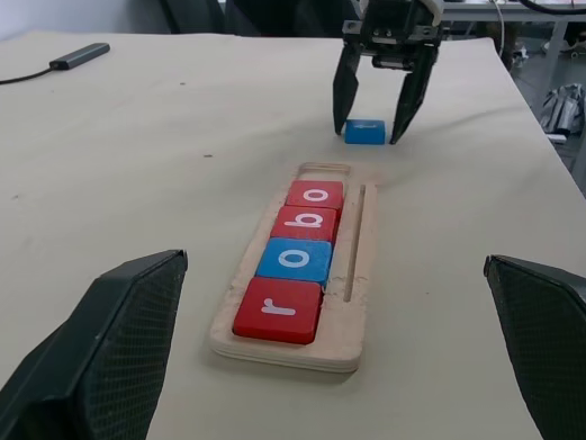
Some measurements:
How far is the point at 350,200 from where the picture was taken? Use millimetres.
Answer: About 289 mm.
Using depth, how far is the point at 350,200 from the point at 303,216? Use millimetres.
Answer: 44 mm
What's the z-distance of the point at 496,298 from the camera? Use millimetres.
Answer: Estimated at 97 mm.
